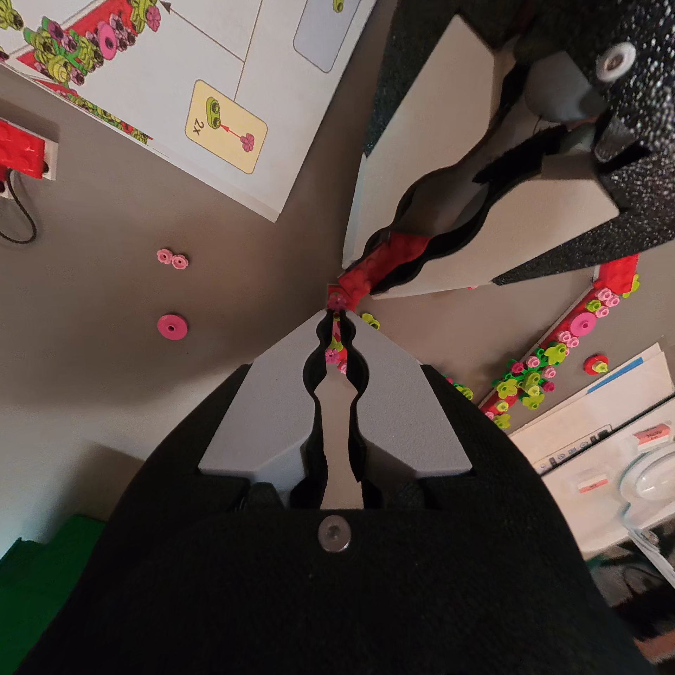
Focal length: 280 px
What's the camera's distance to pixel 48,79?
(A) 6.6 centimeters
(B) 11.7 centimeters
B
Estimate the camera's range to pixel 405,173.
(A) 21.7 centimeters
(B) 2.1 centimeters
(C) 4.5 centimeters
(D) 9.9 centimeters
D
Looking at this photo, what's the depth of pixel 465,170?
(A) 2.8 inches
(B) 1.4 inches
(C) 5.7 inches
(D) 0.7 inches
C
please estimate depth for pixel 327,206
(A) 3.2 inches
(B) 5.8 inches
B
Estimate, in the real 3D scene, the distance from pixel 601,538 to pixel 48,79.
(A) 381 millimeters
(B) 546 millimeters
B
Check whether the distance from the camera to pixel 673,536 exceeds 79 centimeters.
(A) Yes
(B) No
A
